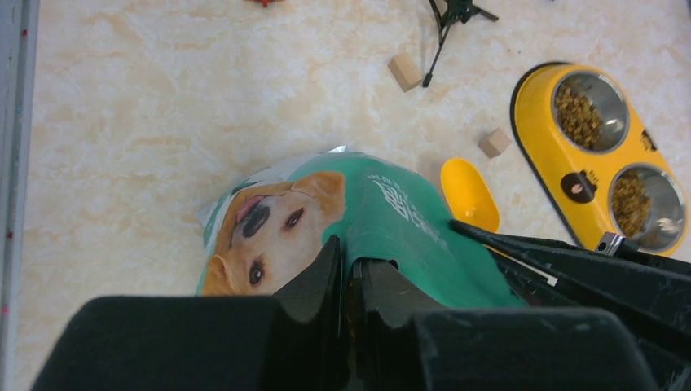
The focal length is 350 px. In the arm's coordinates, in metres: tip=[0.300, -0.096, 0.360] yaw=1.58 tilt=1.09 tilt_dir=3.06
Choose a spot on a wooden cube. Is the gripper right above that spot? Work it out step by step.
Wooden cube: at (404, 69)
Going straight down, the gripper lands at: (307, 261)
Offset right in the picture ≈ 0.133 m
Offset up in the picture ≈ 0.282 m
Picture right, in the arm's axes = (cos(yaw), sin(yaw)) = (cos(1.58), sin(1.58)) = (-0.009, 1.000)
Picture up, in the arm's axes = (-sin(yaw), cos(yaw)) = (-1.000, -0.009)
Move = offset right × picture right + offset up × picture up = 0.133 × (-0.009, 1.000) + 0.282 × (-1.000, -0.009) = (-0.283, 0.130) m
Target = tip + move = (0.300, -0.096) + (-0.283, 0.130) = (0.017, 0.034) m
Length of the move = √((-0.283)² + 0.130²) = 0.311 m
Lined up (within 0.02 m)? 0.311 ≥ 0.02, so no
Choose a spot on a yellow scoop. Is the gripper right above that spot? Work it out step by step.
Yellow scoop: at (464, 186)
Going straight down, the gripper lands at: (307, 261)
Offset right in the picture ≈ 0.210 m
Offset up in the picture ≈ 0.103 m
Picture right, in the arm's axes = (cos(yaw), sin(yaw)) = (cos(1.58), sin(1.58)) = (-0.009, 1.000)
Picture up, in the arm's axes = (-sin(yaw), cos(yaw)) = (-1.000, -0.009)
Move = offset right × picture right + offset up × picture up = 0.210 × (-0.009, 1.000) + 0.103 × (-1.000, -0.009) = (-0.105, 0.209) m
Target = tip + move = (0.300, -0.096) + (-0.105, 0.209) = (0.195, 0.113) m
Length of the move = √((-0.105)² + 0.209²) = 0.234 m
Lined up (within 0.02 m)? 0.234 ≥ 0.02, so no
